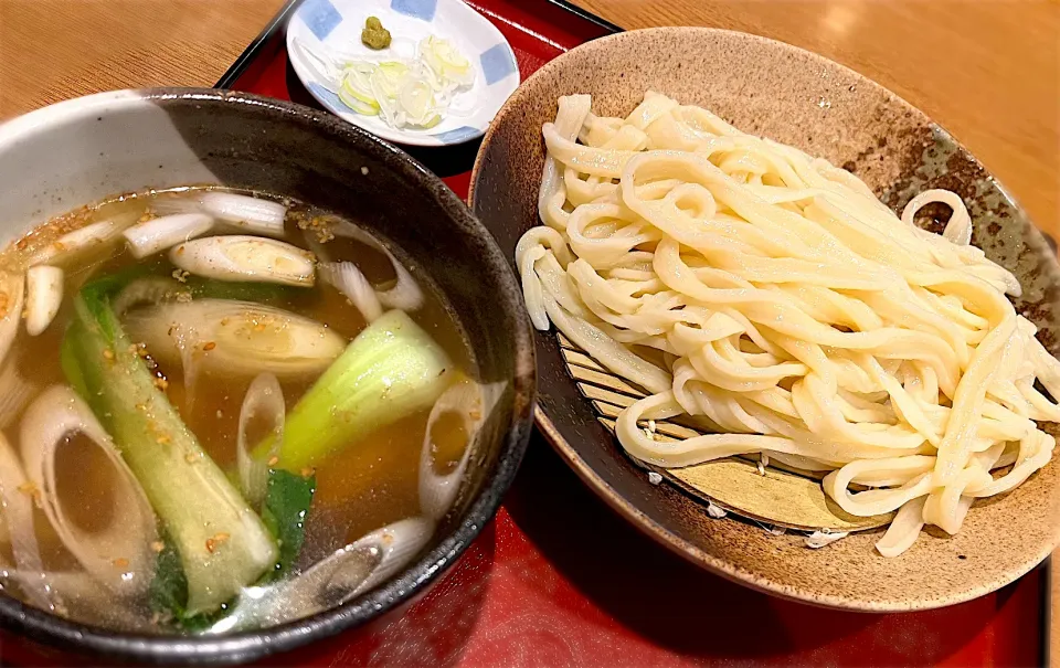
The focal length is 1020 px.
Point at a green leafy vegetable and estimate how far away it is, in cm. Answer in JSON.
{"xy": [167, 459], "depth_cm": 26.7}
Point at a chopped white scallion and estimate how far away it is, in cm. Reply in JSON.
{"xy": [123, 487], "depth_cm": 26.4}
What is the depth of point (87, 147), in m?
0.283
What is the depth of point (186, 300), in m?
0.301
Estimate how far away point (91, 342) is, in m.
0.283
